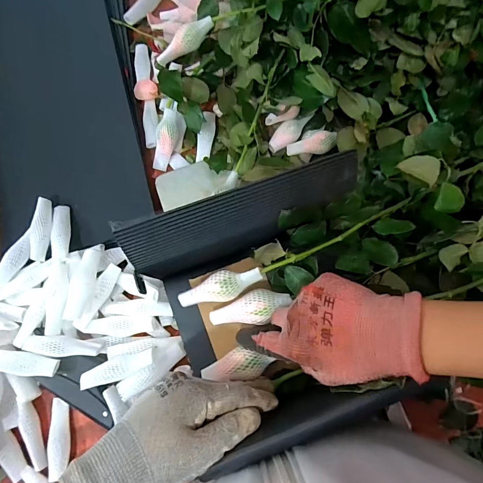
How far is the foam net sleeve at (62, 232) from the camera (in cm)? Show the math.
Opposite edges: (63, 205), (57, 259)
Physical size ≈ 7.3 cm
Size in pixels = √((63 − 57)² + (259 − 205)²) = 54 px
Focal length ≈ 330 px
Distance = focal length × physical size / size in pixels = 330 × 7.3 / 54 = 44.6 cm
